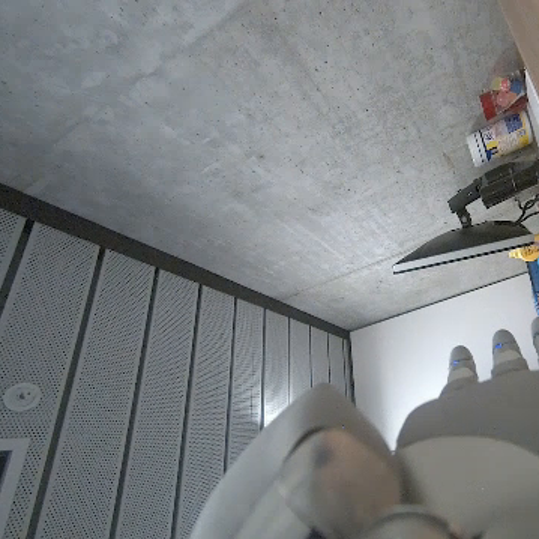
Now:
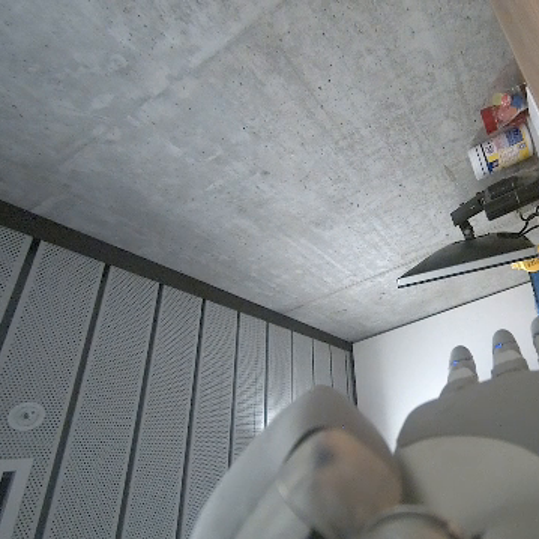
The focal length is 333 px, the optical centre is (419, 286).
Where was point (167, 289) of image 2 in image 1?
[163, 273]
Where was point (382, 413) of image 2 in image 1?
[379, 405]
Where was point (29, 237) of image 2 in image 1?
[22, 218]
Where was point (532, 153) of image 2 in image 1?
[531, 141]
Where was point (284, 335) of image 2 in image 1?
[281, 322]
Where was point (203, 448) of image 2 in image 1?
[200, 431]
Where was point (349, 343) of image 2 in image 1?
[346, 331]
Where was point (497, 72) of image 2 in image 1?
[497, 56]
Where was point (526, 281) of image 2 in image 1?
[523, 272]
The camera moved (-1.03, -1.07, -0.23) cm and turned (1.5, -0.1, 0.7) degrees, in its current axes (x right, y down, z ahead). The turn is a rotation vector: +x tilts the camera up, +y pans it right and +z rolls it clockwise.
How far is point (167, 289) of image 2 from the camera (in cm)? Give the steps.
Match in image 1: (163, 273)
Lens distortion: small
Without the rotation = (163, 273) rotated by (-1.5, 0.1, -0.7) degrees = (164, 285)
Disparity in y = 285 - 289 = -4 px, too small to triangulate
Depth by eye ~ 145.7 cm
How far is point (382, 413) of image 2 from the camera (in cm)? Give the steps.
Match in image 1: (379, 405)
Lens distortion: small, but non-square pixels can throw off triangulation
Depth by eye ~ 238.2 cm
